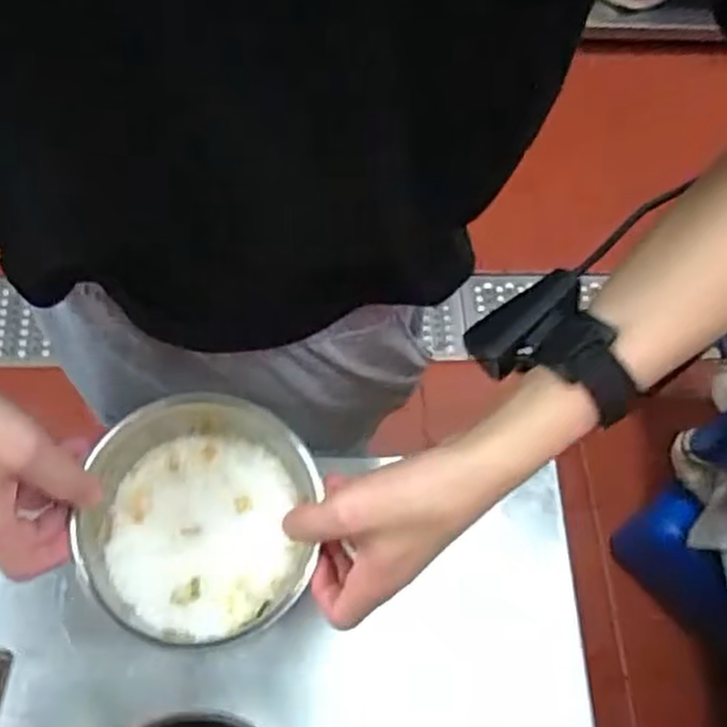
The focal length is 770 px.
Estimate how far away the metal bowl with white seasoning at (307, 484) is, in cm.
50.7
